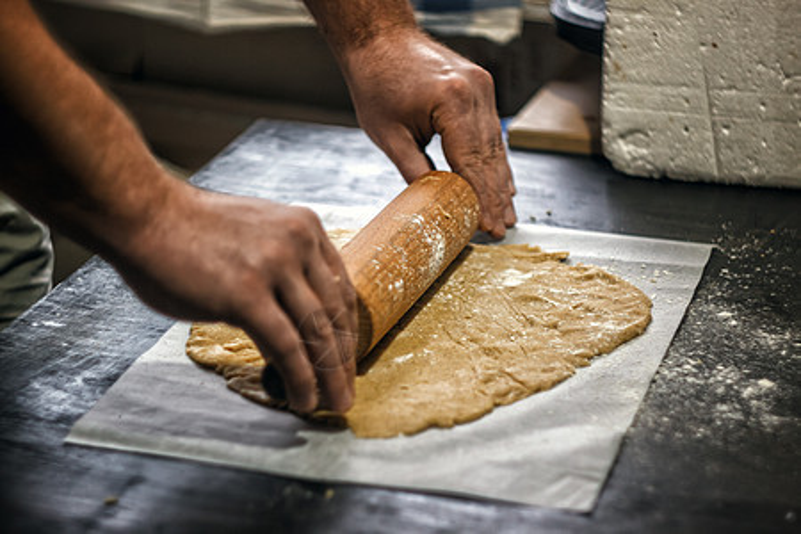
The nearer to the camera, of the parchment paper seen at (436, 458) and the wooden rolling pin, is the parchment paper.
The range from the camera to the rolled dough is 935 mm.
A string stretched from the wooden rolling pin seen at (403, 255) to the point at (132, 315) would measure 193 mm.
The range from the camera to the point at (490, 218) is 1091 mm.
